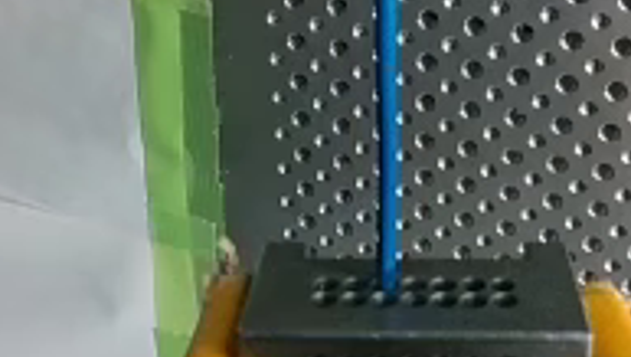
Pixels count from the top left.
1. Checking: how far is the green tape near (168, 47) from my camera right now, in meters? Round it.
About 0.46m.
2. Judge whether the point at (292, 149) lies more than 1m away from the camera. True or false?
False.
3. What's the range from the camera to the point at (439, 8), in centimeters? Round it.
About 40cm.
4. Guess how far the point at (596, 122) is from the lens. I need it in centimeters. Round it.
About 40cm.
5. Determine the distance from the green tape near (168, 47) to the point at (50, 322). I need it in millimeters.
About 240mm.
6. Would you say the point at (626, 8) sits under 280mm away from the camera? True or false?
False.
